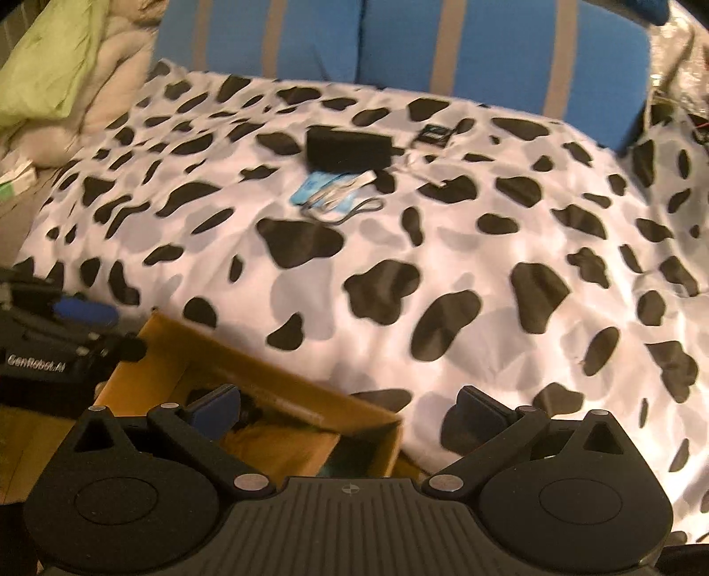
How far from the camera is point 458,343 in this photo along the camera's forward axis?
27.4 centimetres

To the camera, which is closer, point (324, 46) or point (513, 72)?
point (513, 72)

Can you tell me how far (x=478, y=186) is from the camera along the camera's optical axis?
0.397 m

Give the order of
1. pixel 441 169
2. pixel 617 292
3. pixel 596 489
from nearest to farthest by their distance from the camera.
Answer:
pixel 596 489 < pixel 617 292 < pixel 441 169

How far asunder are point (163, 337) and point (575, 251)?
0.468 m

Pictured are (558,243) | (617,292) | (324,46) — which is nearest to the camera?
(617,292)

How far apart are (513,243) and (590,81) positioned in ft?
1.414

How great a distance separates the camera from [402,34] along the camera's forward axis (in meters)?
0.474

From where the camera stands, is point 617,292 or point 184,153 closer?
point 617,292

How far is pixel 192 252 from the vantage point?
1.143 ft

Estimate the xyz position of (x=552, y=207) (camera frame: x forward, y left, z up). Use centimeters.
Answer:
(36.5, -26.7, 13.3)

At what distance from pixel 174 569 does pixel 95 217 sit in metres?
0.576

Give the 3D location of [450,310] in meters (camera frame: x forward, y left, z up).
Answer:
(0.290, -0.091, -0.002)

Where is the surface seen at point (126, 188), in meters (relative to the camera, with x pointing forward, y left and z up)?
(0.448, 0.380, 0.206)

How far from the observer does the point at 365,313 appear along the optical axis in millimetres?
300

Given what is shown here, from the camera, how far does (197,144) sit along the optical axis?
505 mm

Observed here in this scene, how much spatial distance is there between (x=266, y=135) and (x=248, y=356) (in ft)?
1.279

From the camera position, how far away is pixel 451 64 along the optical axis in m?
0.476

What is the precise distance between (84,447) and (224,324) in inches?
10.39

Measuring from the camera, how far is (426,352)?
28.0cm

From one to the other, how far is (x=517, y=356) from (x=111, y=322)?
1.054 ft

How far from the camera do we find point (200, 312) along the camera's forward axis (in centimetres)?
32.6

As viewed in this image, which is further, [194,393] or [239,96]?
[239,96]
